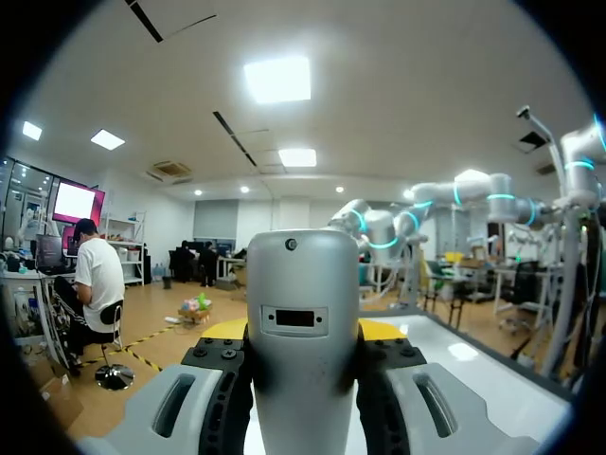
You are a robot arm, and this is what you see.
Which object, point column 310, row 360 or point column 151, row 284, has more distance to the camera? point column 151, row 284
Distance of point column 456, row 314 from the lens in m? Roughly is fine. 2.3
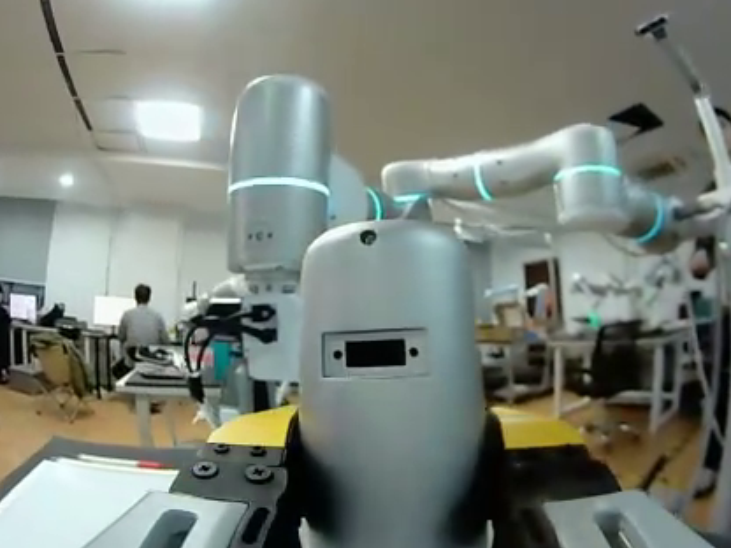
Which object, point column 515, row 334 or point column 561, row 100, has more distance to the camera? point column 515, row 334
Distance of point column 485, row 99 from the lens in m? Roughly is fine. 2.5
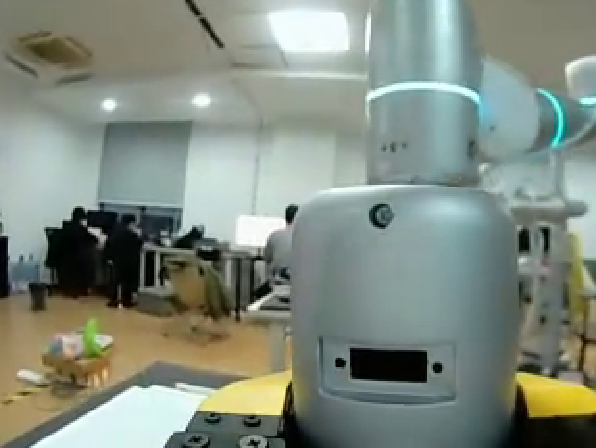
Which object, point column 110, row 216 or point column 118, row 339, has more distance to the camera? point column 110, row 216
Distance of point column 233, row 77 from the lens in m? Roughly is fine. 4.0
